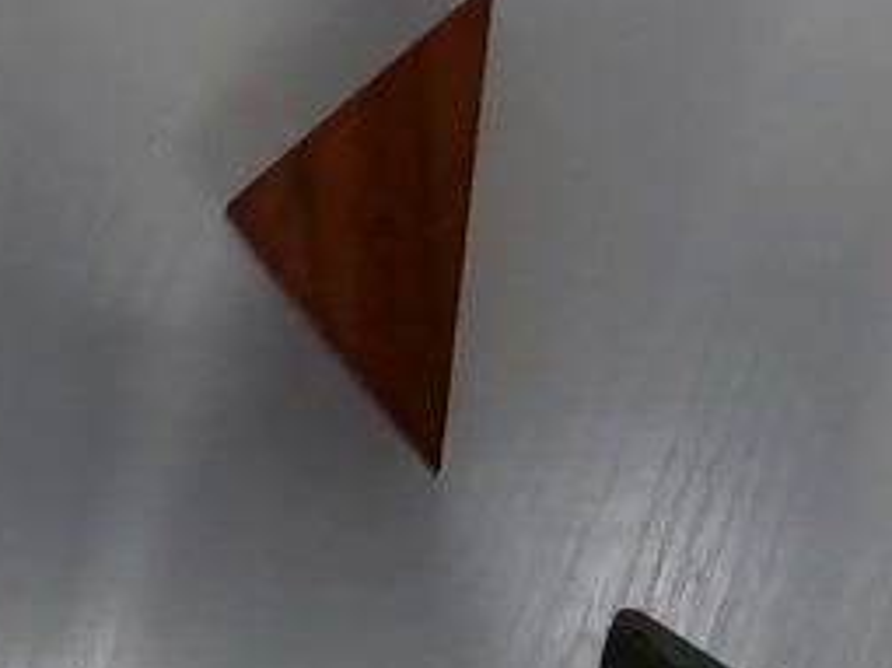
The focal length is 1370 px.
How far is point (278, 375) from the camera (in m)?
0.196
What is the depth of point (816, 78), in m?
0.189
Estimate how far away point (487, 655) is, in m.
0.203
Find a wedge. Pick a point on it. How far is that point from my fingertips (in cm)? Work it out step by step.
Where the fingertips would meet: at (223, 637), depth ~ 14.9 cm
Wedge: at (386, 229), depth ~ 16.4 cm
Forward = object depth - fingertip depth = 16.4 - 14.9 = 1.5 cm
Right of the fingertips ~ 1.9 cm
Down from the fingertips ~ -4.7 cm
Straight-line distance = sqrt(forward**2 + right**2 + down**2) = sqrt(1.5**2 + 1.9**2 + (-4.7)**2) = 5.3 cm
